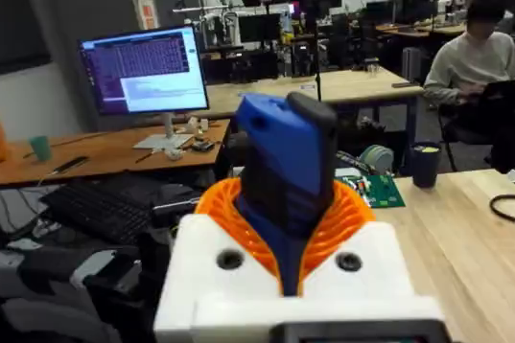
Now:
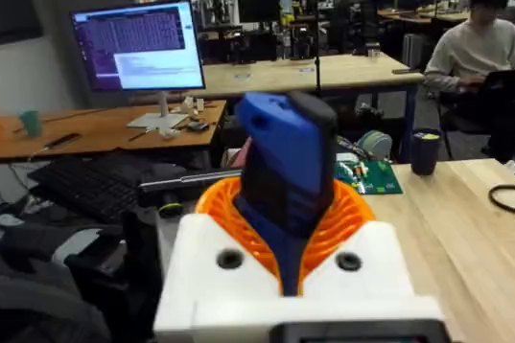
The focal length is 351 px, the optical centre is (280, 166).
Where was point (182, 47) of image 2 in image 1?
[186, 70]
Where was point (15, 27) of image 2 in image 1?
[25, 55]
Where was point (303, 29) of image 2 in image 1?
[303, 47]
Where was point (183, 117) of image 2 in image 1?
[188, 137]
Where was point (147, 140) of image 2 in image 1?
[153, 161]
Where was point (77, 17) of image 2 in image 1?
[84, 45]
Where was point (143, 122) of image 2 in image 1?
[149, 143]
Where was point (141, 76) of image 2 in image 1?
[147, 99]
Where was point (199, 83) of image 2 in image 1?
[204, 104]
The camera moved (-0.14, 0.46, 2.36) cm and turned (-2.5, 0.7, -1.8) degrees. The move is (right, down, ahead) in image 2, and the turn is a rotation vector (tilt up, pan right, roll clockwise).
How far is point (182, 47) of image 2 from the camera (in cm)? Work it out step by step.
In image 1: (186, 70)
Lens distortion: small
Corrected for the turn = (186, 70) rotated by (2.5, -0.7, 1.8) degrees = (183, 50)
Disparity in y = 50 - 47 = 3 px, too small to triangulate
Depth ≈ 146.6 cm
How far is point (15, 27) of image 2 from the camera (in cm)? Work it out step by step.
In image 1: (25, 55)
Lens distortion: small
Corrected for the turn = (25, 55) rotated by (2.5, -0.7, 1.8) degrees = (18, 29)
Disparity in x = 18 - 15 = 3 px, too small to triangulate
Depth ≈ 239.7 cm
